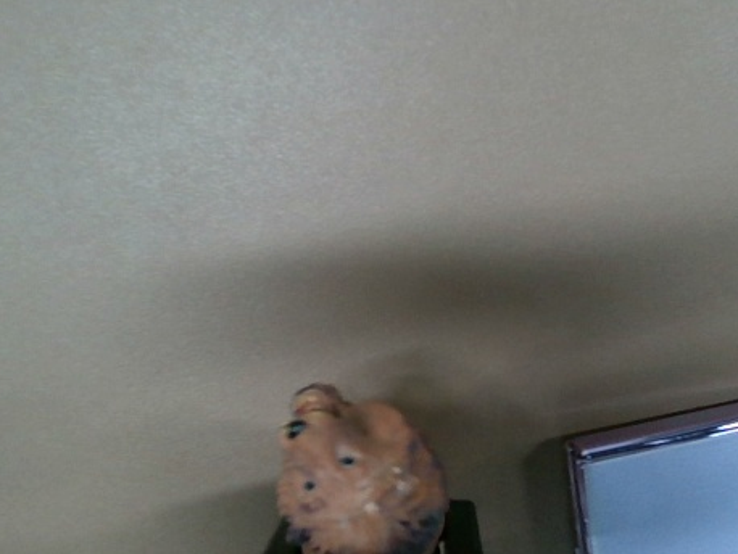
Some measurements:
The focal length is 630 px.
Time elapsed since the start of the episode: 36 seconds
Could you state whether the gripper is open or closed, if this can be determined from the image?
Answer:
The state of the gripper cannot be determined with certainty, as only dark parts at the bottom edge are visible and they are largely hidden.
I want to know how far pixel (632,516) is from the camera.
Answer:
0.168 metres
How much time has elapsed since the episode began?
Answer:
36 seconds
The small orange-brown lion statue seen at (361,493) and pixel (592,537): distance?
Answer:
0.086 metres
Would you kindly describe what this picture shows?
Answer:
The picture shows a mottled orange-brown figurine-like object with dark spots at the bottom centre, in front of a plain beige surface with soft shadows, and part of a shiny-framed rectangular object at the lower right.
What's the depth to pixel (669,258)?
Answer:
0.173 metres
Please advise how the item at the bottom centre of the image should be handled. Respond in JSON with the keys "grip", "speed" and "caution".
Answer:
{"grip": "gentle but secure, around the widest part of the body", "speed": "slow", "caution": "avoid squeezing or knocking the small protruding part at the top, as it may be fragile"}
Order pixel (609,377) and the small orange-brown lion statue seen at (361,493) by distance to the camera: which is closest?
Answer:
The small orange-brown lion statue seen at (361,493)
